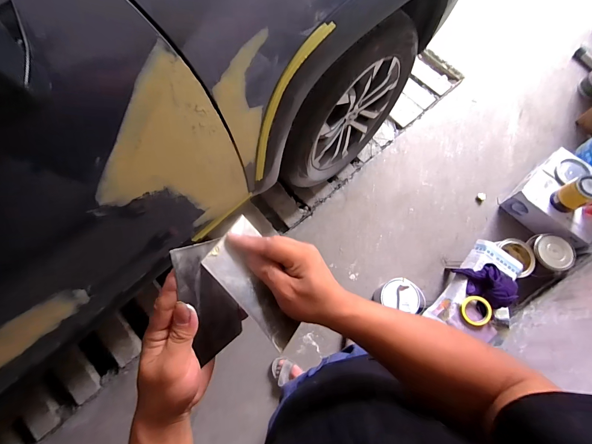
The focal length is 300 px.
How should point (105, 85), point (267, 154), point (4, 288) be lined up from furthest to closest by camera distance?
point (4, 288), point (267, 154), point (105, 85)

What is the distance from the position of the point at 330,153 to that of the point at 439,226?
2.090 feet

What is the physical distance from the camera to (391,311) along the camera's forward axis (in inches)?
12.75

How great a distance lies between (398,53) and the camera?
3.461 ft

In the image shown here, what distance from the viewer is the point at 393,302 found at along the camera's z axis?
44.48 inches

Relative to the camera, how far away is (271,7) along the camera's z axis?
1.245 meters

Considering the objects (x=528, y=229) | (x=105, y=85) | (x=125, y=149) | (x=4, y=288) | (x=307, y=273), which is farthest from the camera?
(x=528, y=229)

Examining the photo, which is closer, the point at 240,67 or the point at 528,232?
the point at 240,67

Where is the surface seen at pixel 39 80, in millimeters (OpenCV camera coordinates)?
(-295, -163, 364)

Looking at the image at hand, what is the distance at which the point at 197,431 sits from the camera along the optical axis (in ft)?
4.017

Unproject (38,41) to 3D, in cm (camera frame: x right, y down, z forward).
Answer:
(-32.5, -22.8, 40.0)

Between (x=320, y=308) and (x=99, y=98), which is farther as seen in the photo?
(x=99, y=98)

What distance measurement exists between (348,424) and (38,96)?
496 mm

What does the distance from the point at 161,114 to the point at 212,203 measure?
36.2 cm

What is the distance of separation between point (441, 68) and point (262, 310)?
1.924 metres

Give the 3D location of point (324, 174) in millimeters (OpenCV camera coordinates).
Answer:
(132, -216, 1356)

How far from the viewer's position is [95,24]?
42.4cm

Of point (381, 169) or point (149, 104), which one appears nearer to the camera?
point (149, 104)

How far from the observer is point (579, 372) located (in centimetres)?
79.6

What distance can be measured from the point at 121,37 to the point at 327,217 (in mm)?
1086

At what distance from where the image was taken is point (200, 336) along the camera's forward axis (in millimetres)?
305

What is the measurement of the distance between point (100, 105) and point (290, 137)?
0.561 meters

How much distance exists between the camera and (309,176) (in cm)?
121.6
